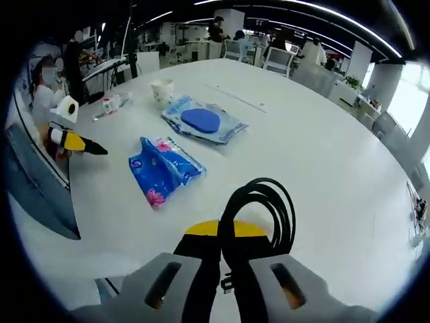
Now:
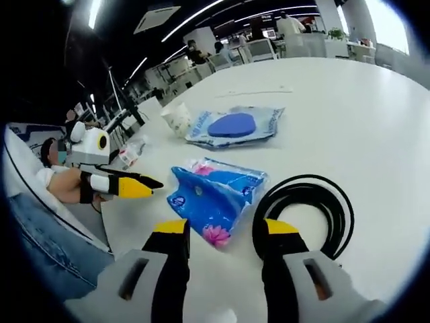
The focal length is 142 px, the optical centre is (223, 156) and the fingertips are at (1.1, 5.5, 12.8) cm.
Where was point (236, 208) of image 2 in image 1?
[174, 184]
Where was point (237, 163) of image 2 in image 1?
[189, 152]
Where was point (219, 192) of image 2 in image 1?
[167, 169]
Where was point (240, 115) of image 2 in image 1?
[211, 114]
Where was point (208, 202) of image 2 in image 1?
[158, 173]
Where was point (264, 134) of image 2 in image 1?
[218, 140]
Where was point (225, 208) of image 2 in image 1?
[167, 182]
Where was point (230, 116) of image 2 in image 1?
[204, 110]
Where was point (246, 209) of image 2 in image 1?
[180, 188]
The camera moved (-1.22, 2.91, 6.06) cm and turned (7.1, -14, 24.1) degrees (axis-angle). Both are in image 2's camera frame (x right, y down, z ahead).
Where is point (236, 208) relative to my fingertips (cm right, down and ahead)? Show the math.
Match in image 1: (174, 184)
Lens distortion: small
With the camera's turn undone = (174, 184) rotated by (-7.1, 14, -24.1) degrees = (227, 211)
Disparity in x = 227 − 236 = -9 px, too small to triangulate
Depth ≈ 15.1 cm
Right of the camera ≈ 1.4 cm
Down from the camera ≈ 5.8 cm
From the fingertips = (right, down, depth) − fingertips = (1.4, 5.8, 15.1) − (1.1, 5.5, 12.8) = (0.3, 0.3, 2.3) cm
Between the fingers? no
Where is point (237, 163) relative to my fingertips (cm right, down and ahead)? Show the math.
Match in image 1: (189, 152)
Lens distortion: small
With the camera's turn undone = (189, 152) rotated by (-7.1, 14, -24.1) degrees = (228, 176)
Disparity in y = 176 − 163 = 13 px
Pixels from centre = 176 − 156 = 20 px
Depth = (focal length × move down − pixels from centre × move ahead) ÷ disparity = (142 × 2.91 − 20 × 6.06) ÷ 13 = (413.22 − 121.2) ÷ 13 = 292.02 ÷ 13 = 22.5 cm
Right of the camera = (x − centre x) × depth ÷ focal length = (237 − 223) × 22.5 ÷ 142 = 2.2 cm
Down from the camera = (y − centre y) × depth ÷ focal length = (163 − 156) × 22.5 ÷ 142 = 1.1 cm
From the fingertips = (right, down, depth) − fingertips = (2.2, 1.1, 22.5) − (1.1, 5.5, 12.8) = (1.1, -4.4, 9.7) cm
Between the fingers? no
